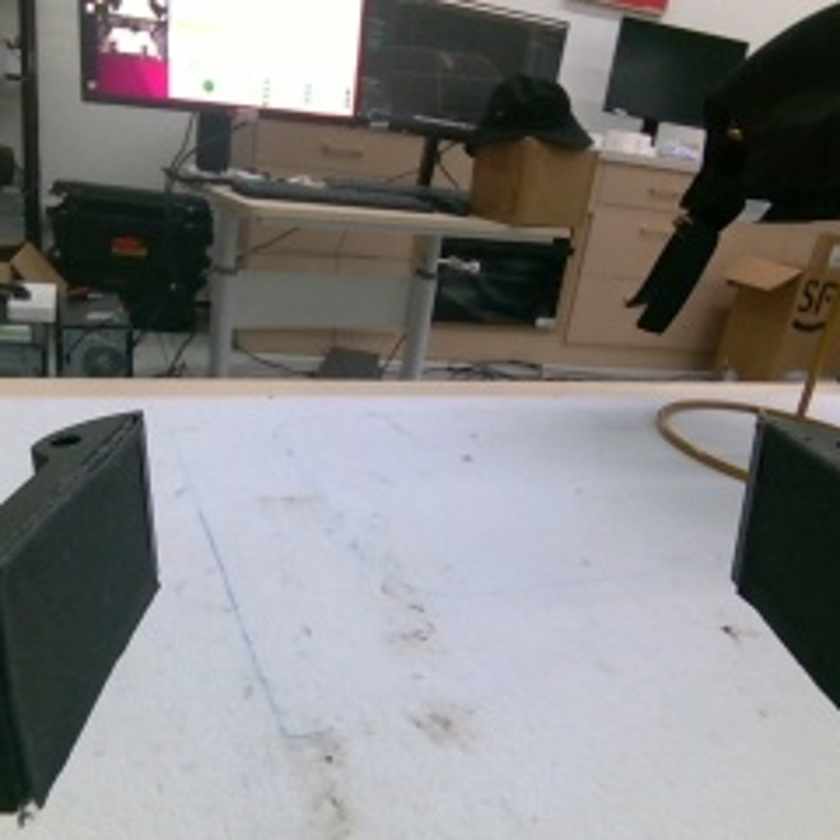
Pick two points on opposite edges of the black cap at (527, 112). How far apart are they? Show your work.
True size ~ 12.9 cm
Edge pixels: (526, 74), (528, 134)
Size in the image = sqrt((528 - 526)**2 + (134 - 74)**2) = 60 px
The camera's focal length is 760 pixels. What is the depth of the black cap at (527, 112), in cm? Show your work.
Depth = focal length * true size / size in the image = 760 * 12.9 / 60 = 163.4 cm
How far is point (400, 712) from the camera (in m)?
0.210
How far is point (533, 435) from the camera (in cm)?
42.7
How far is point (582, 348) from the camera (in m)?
3.081
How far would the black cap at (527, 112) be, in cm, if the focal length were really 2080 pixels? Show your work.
Depth = focal length * true size / size in the image = 2080 * 12.9 / 60 = 447.2 cm
